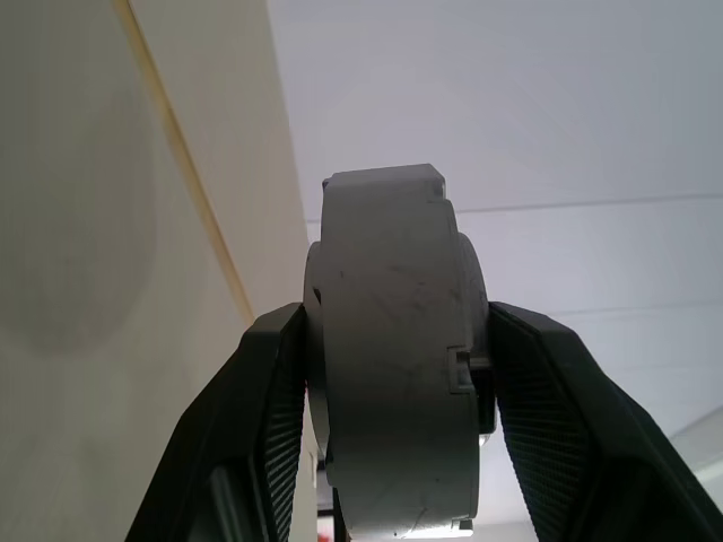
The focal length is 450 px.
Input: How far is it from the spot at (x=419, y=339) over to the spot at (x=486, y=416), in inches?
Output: 1 in
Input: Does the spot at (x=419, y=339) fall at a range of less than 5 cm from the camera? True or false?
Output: False
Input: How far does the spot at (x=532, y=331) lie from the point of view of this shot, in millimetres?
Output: 74 mm
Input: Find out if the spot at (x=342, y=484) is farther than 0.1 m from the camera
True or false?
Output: False
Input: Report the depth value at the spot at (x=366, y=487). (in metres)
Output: 0.08 m
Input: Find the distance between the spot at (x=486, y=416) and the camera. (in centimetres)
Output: 9 cm
